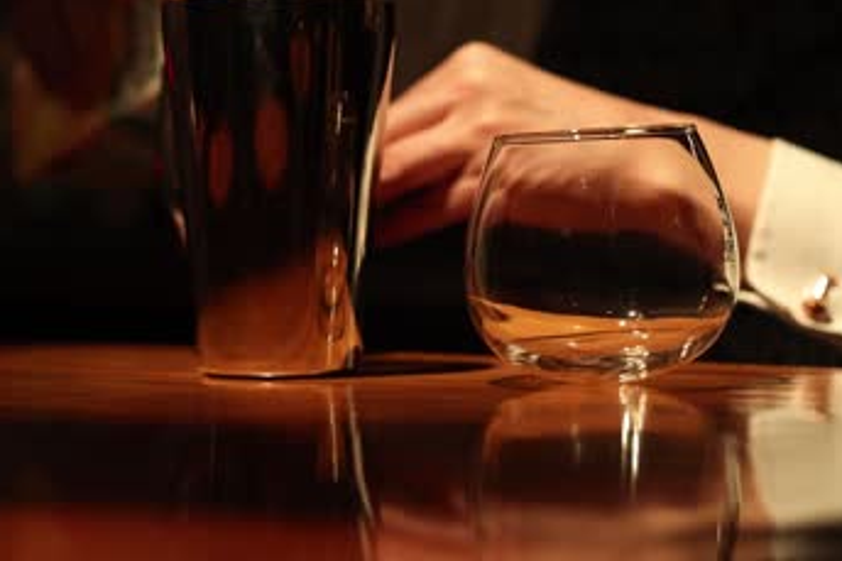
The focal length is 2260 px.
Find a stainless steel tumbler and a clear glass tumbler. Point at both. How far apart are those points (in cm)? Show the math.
Stainless steel tumbler: pixel (275, 170), depth ≈ 83.7 cm
Clear glass tumbler: pixel (600, 251), depth ≈ 80.0 cm
Difference in the image plane ≈ 12.2 cm
Depth difference = 83.7 − 80.0 = 3.7 cm
Total distance = √(difference in the image plane² + depth difference²) = √(12.2² + 3.7²) = 12.7 cm
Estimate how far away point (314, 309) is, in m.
0.849
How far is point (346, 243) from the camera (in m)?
0.857
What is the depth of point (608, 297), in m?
0.803
